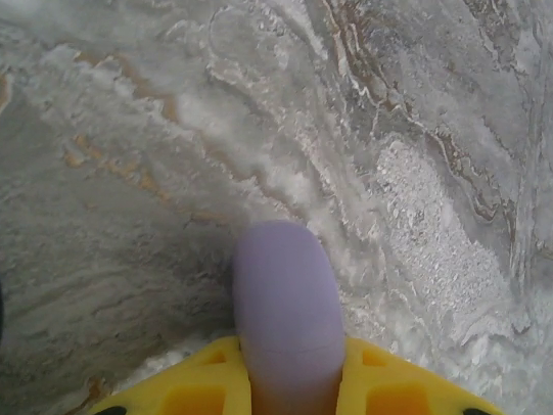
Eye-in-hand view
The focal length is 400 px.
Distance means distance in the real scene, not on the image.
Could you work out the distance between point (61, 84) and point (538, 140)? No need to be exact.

Approximately 32 cm.

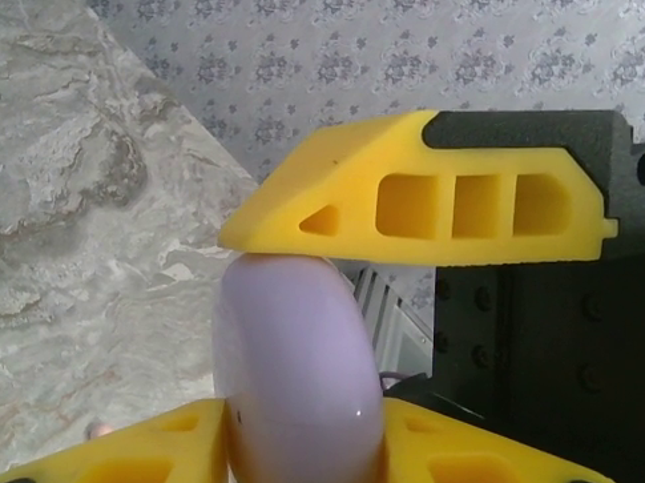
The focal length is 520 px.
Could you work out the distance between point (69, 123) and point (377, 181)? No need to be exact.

Approximately 51 cm.

